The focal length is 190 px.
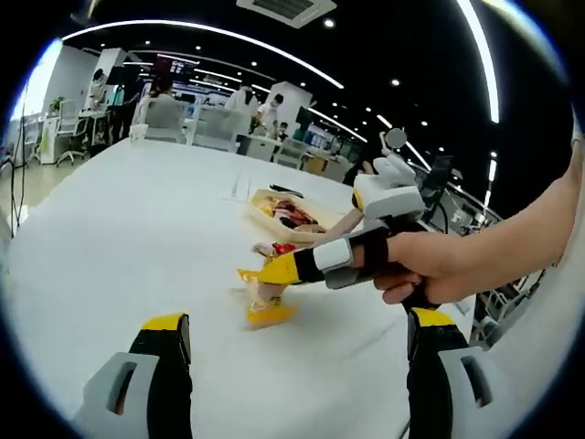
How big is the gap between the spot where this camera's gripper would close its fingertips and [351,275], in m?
0.068

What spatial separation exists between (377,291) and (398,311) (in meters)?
0.059

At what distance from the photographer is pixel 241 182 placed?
1.912ft

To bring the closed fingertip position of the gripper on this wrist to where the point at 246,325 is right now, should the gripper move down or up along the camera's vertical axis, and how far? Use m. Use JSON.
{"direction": "down", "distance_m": 0.058}

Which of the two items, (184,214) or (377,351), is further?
(184,214)

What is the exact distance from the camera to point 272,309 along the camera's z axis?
0.632 ft

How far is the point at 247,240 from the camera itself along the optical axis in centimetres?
32.3

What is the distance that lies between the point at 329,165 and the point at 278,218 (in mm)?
4659

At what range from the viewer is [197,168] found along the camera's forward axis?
0.548 m

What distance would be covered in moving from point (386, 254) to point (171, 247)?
265 mm

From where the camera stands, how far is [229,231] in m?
0.328

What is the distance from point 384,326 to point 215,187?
19.34 inches

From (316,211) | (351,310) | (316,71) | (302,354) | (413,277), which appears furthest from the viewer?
(316,71)

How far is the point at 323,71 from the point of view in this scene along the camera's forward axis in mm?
3056

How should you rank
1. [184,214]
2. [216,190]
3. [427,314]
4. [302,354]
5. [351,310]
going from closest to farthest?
[427,314]
[302,354]
[351,310]
[184,214]
[216,190]

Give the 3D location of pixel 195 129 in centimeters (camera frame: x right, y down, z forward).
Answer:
(-91.8, -86.6, 145.1)

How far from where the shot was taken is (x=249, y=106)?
202.4 cm

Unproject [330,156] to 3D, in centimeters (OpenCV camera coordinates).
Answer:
(91.9, -175.7, 481.2)

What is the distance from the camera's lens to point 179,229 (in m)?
0.273

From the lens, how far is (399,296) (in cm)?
15.6

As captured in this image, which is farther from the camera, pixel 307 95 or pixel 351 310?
pixel 307 95

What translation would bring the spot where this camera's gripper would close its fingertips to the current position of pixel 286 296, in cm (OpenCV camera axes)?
(-0.9, 4.6, 12.1)

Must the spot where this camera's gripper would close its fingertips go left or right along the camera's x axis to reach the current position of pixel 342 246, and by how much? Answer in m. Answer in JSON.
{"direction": "right", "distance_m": 0.042}

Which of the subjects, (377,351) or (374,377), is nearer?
(374,377)

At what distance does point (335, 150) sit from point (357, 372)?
5.705 metres

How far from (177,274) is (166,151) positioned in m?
0.652

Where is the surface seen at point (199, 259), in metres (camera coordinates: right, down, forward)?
(-0.131, 0.048, 0.239)
